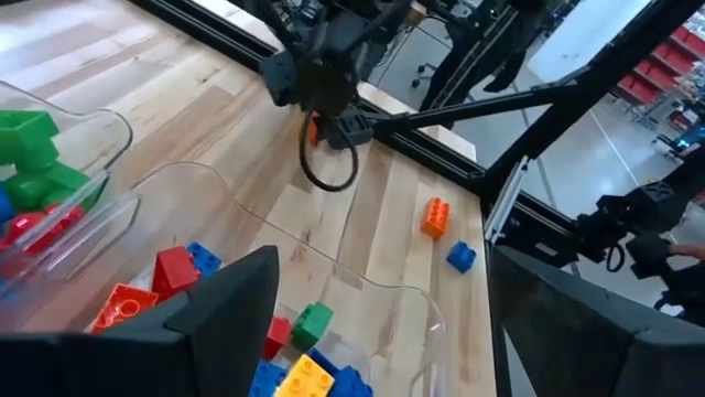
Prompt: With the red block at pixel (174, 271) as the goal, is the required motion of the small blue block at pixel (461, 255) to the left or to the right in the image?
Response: left

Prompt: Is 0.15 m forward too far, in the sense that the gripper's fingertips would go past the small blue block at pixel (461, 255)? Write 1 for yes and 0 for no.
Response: 0

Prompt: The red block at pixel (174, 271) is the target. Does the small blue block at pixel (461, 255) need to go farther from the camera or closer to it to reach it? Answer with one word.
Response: closer

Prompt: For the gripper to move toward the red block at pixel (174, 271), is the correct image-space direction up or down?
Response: down

